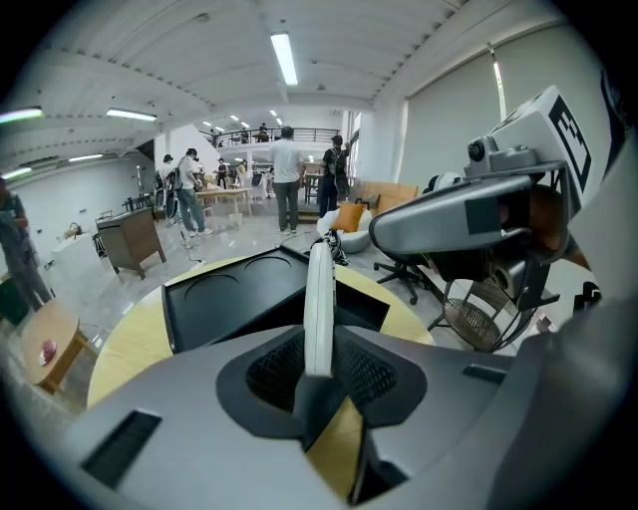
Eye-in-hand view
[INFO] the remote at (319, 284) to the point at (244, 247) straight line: 2.29 m.
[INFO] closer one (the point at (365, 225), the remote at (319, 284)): The remote at (319, 284).
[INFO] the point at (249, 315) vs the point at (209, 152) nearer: The point at (249, 315).
